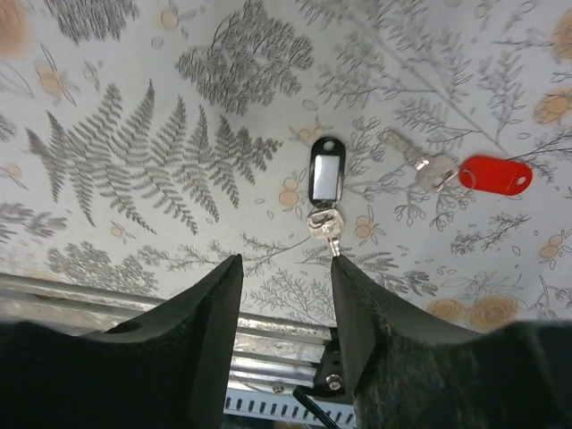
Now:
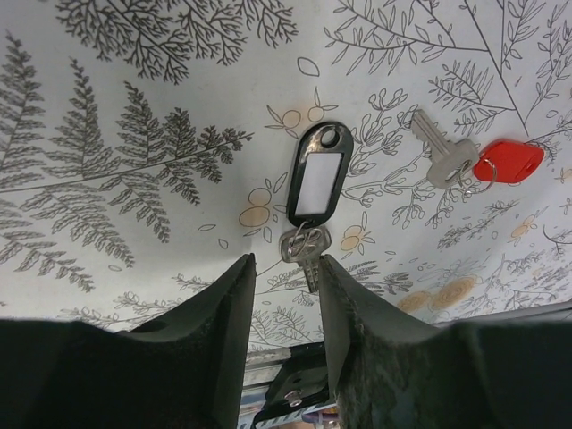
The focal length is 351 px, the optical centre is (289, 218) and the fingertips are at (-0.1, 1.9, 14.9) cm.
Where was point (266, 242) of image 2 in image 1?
[298, 219]
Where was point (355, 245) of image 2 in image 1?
[368, 234]
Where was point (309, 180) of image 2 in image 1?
[319, 174]
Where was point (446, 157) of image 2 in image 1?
[426, 166]
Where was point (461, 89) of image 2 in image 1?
[423, 117]
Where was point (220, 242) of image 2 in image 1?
[268, 213]
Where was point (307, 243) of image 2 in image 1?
[326, 223]
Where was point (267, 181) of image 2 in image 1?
[294, 174]
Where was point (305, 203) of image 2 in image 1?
[318, 190]
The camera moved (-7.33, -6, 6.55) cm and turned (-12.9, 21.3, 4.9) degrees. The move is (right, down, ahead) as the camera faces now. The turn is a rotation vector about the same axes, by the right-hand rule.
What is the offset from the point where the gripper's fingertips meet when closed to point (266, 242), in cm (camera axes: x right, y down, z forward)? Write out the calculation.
In image 1: (298, 219)
Lens distortion: small
Without the rotation = (298, 219) rotated by (12.9, -21.3, -4.9) degrees = (157, 140)
Shift in x = 157 - 266 = -109 px
Pixels from centre = 157 - 289 = -132 px
Depth = (focal length * move right - pixels from centre * move ahead) / shift = (351 * (-7.33) - (-132) * 6.55) / (-109) = (-2572.83 - (-864.6)) / (-109) = -1708.23 / (-109) = 15.7 cm
Right of the camera = (x - centre x) * depth / focal length = (266 - 289) * 15.7 / 351 = -1.0 cm
Down from the camera = (y - centre y) * depth / focal length = (242 - 218) * 15.7 / 351 = 1.1 cm
From the fingertips = (right, down, depth) - fingertips = (-1.0, 1.1, 15.7) - (-0.1, 1.9, 14.9) = (-0.9, -0.8, 0.8) cm
Between the fingers? maybe
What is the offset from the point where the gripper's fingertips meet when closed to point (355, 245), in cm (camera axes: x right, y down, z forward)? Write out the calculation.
In image 1: (368, 234)
Lens distortion: small
Without the rotation = (368, 234) rotated by (12.9, -21.3, -4.9) degrees = (233, 153)
Shift in x = 233 - 355 = -122 px
Pixels from centre = 233 - 289 = -56 px
Depth = (focal length * move right - pixels from centre * move ahead) / shift = (351 * (-7.33) - (-56) * 6.55) / (-122) = (-2572.83 - (-366.8)) / (-122) = -2206.03 / (-122) = 18.1 cm
Right of the camera = (x - centre x) * depth / focal length = (355 - 289) * 18.1 / 351 = 3.4 cm
Down from the camera = (y - centre y) * depth / focal length = (245 - 218) * 18.1 / 351 = 1.4 cm
From the fingertips = (right, down, depth) - fingertips = (3.4, 1.4, 18.1) - (-0.1, 1.9, 14.9) = (3.5, -0.5, 3.2) cm
Between the fingers? no
